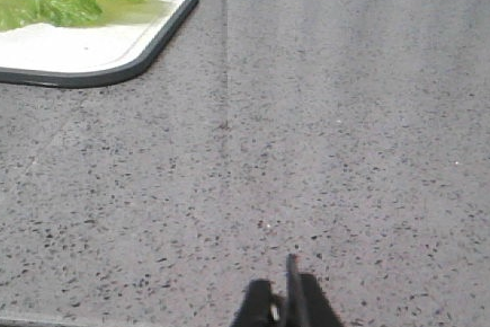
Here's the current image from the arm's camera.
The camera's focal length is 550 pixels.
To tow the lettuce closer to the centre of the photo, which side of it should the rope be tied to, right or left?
right
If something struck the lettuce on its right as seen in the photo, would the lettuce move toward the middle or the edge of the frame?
the edge
